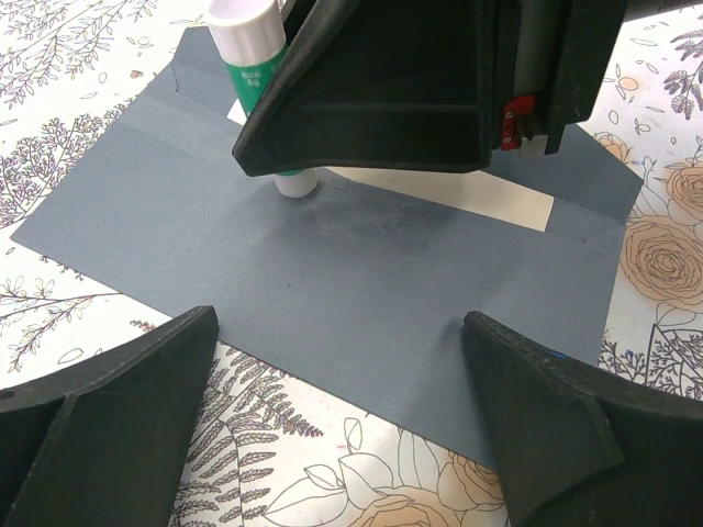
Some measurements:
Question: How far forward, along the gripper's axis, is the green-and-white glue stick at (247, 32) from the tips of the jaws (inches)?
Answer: Still 1.4 in.

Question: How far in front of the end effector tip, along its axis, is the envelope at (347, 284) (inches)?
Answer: Estimated 0.6 in.

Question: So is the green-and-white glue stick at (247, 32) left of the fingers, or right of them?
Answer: Confirmed: left.

